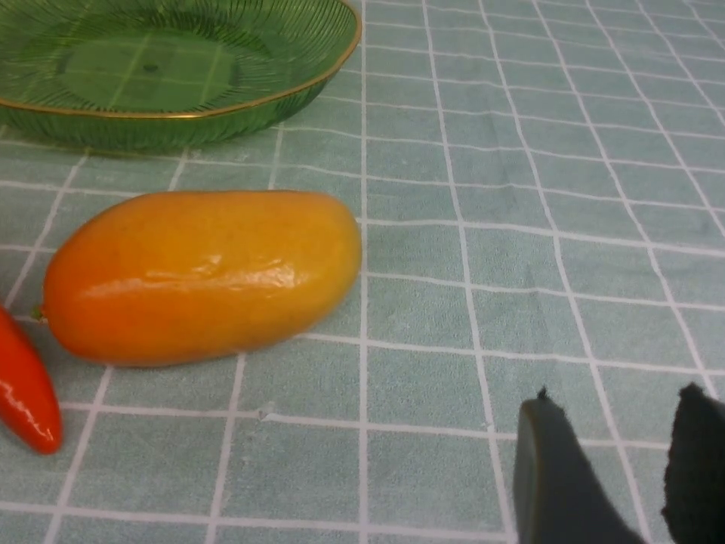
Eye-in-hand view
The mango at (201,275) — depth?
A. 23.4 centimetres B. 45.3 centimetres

A.

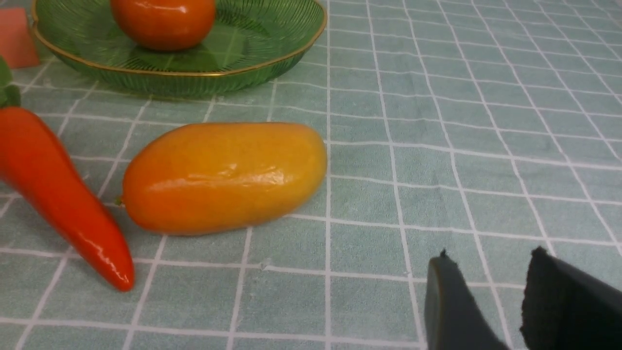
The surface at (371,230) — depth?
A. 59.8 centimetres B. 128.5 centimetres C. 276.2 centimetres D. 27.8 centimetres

D.

